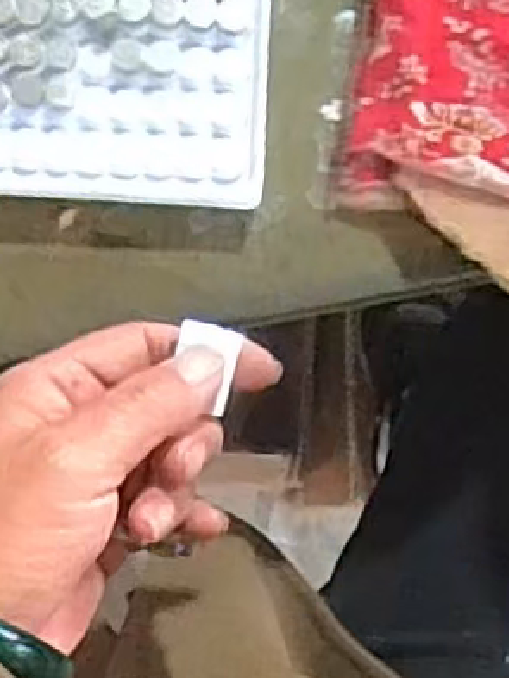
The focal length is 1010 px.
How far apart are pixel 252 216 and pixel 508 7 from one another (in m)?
0.115

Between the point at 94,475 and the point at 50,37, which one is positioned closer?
the point at 94,475

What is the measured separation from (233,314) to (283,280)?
23 mm

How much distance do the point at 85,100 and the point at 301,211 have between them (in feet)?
0.278

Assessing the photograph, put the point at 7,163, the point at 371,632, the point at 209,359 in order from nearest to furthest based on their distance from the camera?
1. the point at 209,359
2. the point at 7,163
3. the point at 371,632

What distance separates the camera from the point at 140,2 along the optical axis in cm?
36.0

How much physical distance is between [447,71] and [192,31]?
90mm

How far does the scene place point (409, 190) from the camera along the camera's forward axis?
354 millimetres

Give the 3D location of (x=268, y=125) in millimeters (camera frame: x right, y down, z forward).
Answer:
(5, -76, 370)

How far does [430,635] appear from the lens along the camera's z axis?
0.445m

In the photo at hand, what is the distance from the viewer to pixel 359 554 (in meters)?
0.495

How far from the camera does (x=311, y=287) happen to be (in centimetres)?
36.6

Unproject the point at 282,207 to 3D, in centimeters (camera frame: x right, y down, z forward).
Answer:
(1.0, -4.7, 37.2)

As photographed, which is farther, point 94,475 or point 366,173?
point 366,173

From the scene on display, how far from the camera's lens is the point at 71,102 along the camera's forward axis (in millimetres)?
363

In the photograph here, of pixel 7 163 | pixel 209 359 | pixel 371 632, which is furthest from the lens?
pixel 371 632

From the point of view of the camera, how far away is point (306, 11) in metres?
0.384

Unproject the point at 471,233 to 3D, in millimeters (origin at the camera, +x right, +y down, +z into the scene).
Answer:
(74, -35, 348)

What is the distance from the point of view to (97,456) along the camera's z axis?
10.84 inches

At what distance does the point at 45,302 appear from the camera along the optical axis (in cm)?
36.1

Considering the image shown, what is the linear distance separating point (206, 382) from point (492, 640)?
0.201 meters
